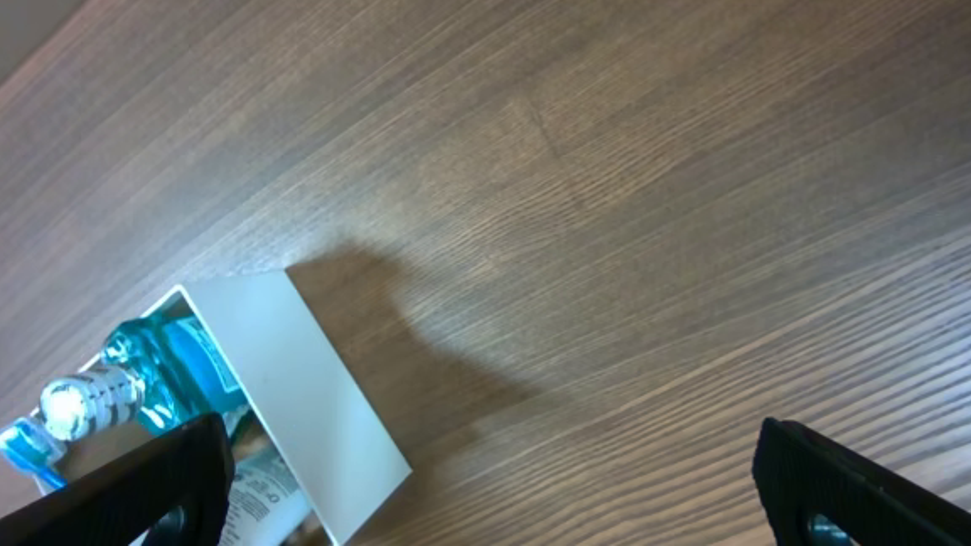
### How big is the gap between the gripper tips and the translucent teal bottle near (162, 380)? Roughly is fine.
29 centimetres

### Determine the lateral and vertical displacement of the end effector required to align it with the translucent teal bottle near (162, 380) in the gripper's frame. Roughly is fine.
left by 19 centimetres / down by 13 centimetres

